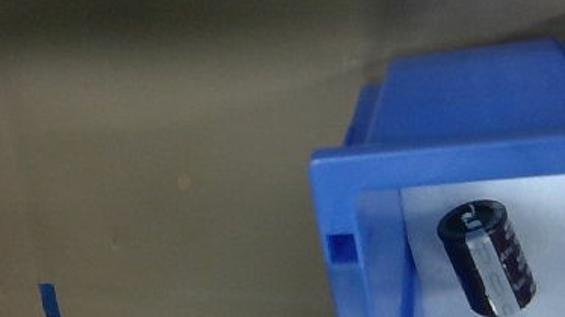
The real-world width of the cylinder at <478, 236> is close to 28mm.
Judging from the image, the cylinder at <478, 236> is about 48mm long.
Judging by eye, the cylinder at <478, 236> is 282mm from the camera.
